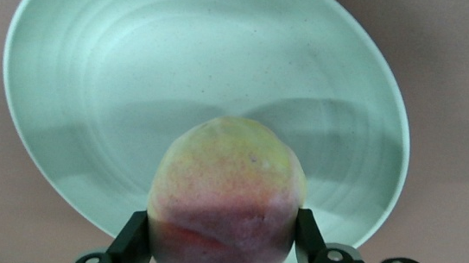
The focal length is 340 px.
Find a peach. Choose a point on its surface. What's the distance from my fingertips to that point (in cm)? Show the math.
Where the fingertips would meet: at (223, 238), depth ≈ 16.4 cm
Peach: at (226, 202), depth ≈ 12.8 cm
Ahead = object depth - fingertip depth = 12.8 - 16.4 = -3.6 cm
Right of the fingertips ≈ 0.4 cm
Down from the fingertips ≈ -2.7 cm
Straight-line distance = sqrt(ahead^2 + right^2 + down^2) = sqrt((-3.6)^2 + 0.4^2 + (-2.7)^2) = 4.5 cm
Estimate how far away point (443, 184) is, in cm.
19.2
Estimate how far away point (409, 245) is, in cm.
22.1
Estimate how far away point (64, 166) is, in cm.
23.0
